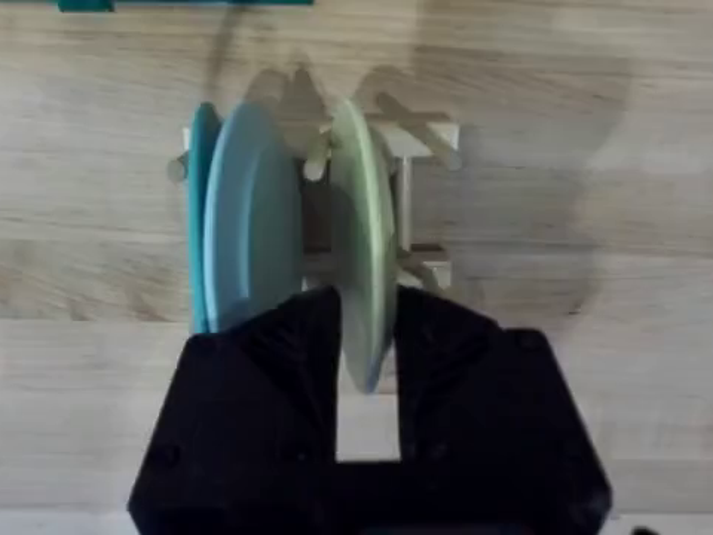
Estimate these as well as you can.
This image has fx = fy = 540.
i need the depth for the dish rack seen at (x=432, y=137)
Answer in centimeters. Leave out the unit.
25.5

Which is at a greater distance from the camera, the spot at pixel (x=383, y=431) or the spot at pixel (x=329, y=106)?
spot at pixel (x=383, y=431)

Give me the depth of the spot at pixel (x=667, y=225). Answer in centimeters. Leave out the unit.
28.4

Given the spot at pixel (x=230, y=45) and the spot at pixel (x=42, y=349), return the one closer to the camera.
spot at pixel (x=230, y=45)

